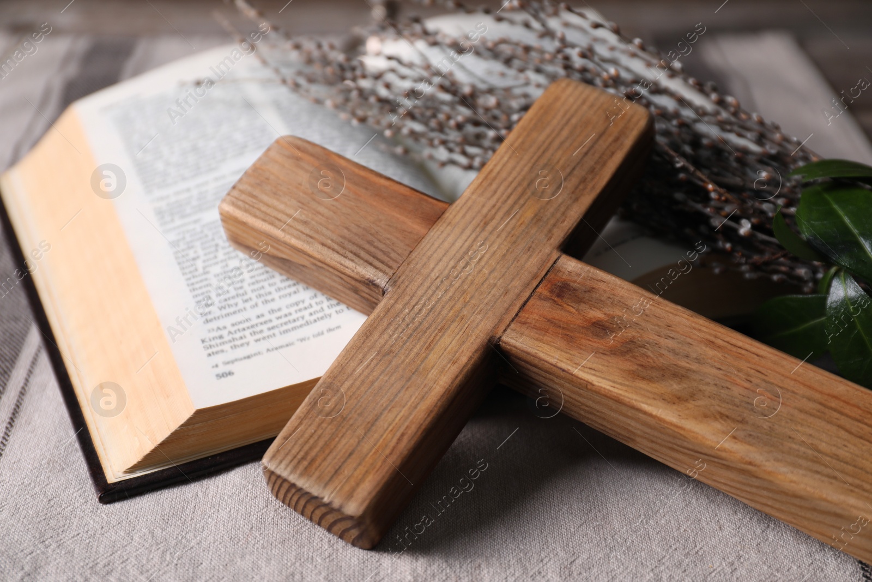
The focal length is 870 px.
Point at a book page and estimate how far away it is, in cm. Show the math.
Location: (186, 235)
Opposite edges: (175, 63), (267, 390)
Size in the image = √((267 − 175)² + (390 − 63)²) = 340 px
Physical size ≈ 14.5 cm
Distance = focal length × physical size ÷ size in the image = 870 × 14.5 ÷ 340 = 37.1 cm
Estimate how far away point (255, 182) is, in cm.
31.2
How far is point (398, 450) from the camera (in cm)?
25.9
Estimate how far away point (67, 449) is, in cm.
32.4
